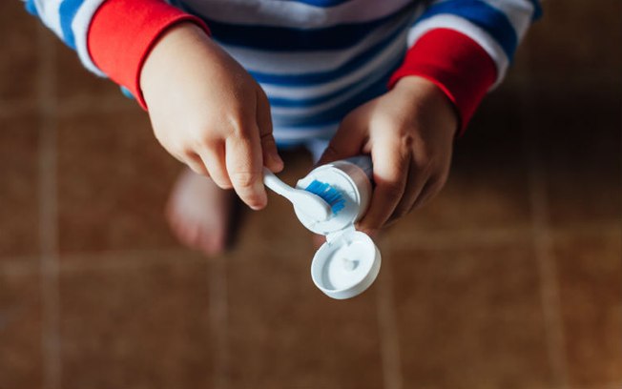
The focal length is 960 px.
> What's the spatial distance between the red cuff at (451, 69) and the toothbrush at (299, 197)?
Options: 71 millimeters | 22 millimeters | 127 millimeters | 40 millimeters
127 millimeters
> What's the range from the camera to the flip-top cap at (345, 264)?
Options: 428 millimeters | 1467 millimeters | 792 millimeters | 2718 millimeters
428 millimeters
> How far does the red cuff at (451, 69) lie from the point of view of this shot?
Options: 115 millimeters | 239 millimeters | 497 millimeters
497 millimeters
